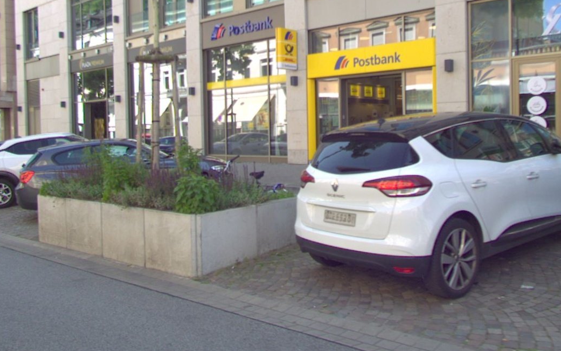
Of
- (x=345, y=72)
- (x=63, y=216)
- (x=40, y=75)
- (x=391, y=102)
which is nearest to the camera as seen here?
(x=63, y=216)

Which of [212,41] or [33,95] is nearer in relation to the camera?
[212,41]

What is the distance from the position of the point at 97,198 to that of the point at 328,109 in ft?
31.9

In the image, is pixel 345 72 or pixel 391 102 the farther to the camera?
pixel 391 102

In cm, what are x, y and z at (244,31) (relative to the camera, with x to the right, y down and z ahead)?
(-118, -465, 1756)

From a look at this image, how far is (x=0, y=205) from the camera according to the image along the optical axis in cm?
1249

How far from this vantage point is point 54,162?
10342mm

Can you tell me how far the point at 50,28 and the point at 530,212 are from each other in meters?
26.5

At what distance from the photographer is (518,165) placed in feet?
18.2

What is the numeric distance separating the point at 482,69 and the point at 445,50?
969mm

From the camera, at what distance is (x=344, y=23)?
1497 cm

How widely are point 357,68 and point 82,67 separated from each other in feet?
50.6

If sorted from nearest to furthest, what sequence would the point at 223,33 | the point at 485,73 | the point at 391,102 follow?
the point at 485,73 < the point at 223,33 < the point at 391,102

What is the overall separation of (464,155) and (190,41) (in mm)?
15807

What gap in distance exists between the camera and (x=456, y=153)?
5053mm

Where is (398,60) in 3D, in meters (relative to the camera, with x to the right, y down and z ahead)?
(3.09, -2.93, 13.85)

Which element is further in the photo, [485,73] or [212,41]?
[212,41]

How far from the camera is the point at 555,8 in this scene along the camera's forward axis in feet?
37.8

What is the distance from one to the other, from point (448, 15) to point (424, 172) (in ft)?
30.8

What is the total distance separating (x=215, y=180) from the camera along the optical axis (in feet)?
23.3

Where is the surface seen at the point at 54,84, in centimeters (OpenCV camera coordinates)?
(-1129, -443, 2659)

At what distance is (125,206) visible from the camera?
21.7 ft

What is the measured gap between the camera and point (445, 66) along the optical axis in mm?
13038
